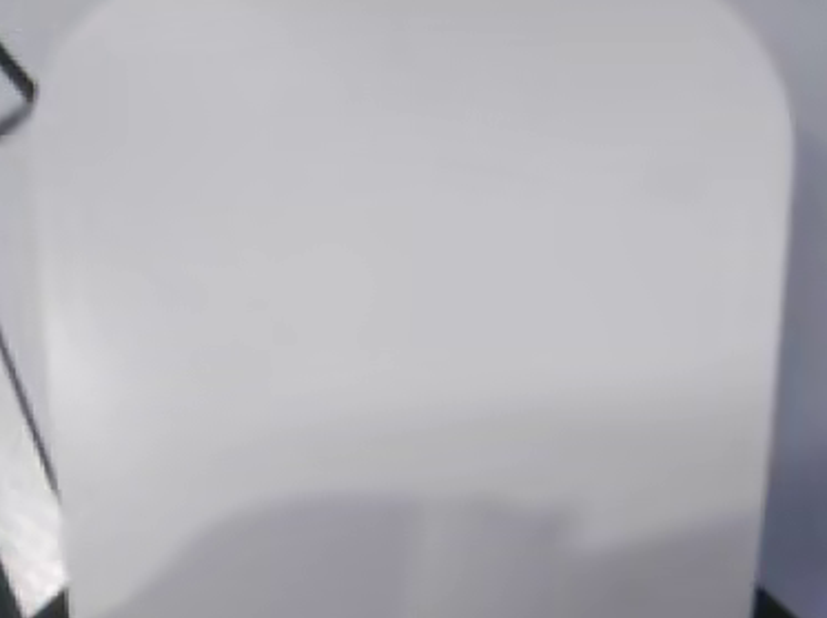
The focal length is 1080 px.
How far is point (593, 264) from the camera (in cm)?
8.7
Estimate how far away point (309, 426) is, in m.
0.091
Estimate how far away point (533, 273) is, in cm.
8.7
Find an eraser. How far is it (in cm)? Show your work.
Pixel: (413, 366)
Edge pixels: (60, 472), (766, 472)
Apparent span = 766 - 60 = 706 px
Actual span ≈ 6.0 cm
Depth = focal length × actual span / apparent span = 1080 × 6.0 / 706 = 9.2 cm
